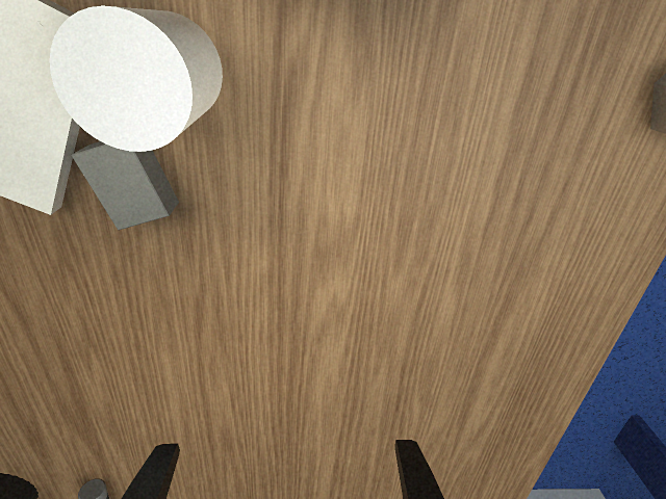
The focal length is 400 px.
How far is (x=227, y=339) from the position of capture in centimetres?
25.1

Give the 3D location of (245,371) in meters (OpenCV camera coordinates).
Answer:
(-0.059, 0.082, 0.266)

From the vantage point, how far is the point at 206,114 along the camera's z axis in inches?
7.19

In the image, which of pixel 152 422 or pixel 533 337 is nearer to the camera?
pixel 533 337

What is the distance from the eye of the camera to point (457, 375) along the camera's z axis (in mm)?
278

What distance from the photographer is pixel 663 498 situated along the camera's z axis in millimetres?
1300

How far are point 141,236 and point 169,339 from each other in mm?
73

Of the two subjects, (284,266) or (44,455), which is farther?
(44,455)

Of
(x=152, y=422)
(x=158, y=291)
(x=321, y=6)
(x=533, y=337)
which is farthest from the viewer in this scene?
(x=152, y=422)

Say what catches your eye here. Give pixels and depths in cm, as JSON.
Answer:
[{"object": "cylinder", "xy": [134, 74], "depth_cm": 12.6}, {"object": "block", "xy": [127, 183], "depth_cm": 17.9}]

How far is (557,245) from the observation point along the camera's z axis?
0.749 feet

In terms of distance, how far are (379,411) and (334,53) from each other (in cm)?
24.0

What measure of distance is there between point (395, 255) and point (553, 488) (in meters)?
1.96

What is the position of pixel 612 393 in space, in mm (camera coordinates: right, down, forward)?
(971, 501, 1374)

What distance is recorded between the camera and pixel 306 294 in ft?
0.78

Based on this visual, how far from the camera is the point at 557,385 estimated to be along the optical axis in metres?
0.29

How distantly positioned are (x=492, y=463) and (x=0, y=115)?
400mm

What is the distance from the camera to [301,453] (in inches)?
12.35
